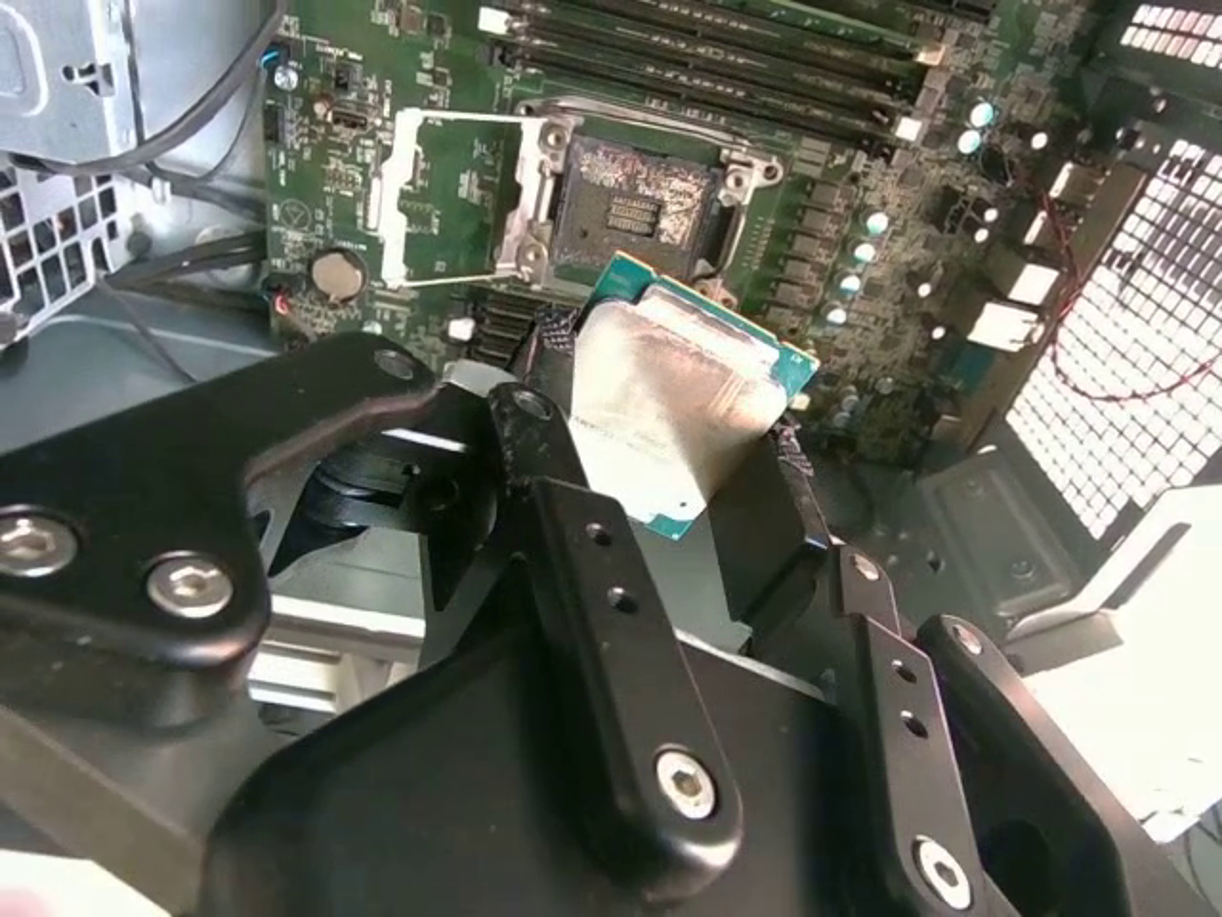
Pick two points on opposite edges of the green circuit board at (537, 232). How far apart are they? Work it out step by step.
Actual size ≈ 27.5 cm
Endpoints: (270, 232), (963, 232)
Size in the image = 963 − 270 = 693 px
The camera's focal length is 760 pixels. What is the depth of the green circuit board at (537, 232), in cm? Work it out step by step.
Depth = focal length × actual size ÷ size in the image = 760 × 27.5 ÷ 693 = 30.2 cm
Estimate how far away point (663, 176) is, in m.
0.286
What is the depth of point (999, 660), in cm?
11.0
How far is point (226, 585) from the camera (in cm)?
6.2
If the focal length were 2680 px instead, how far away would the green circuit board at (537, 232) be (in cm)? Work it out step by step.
Depth = focal length × actual size ÷ size in the image = 2680 × 27.5 ÷ 693 = 106.3 cm
